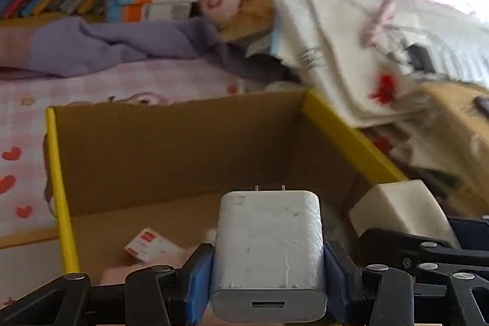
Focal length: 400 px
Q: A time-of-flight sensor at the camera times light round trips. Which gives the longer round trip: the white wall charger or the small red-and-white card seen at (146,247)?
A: The small red-and-white card
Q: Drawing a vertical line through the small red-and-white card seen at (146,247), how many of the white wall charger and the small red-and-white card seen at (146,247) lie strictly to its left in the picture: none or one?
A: None
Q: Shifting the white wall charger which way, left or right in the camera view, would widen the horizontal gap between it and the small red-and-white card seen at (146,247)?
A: Right
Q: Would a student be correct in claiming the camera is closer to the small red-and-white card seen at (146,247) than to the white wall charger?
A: No
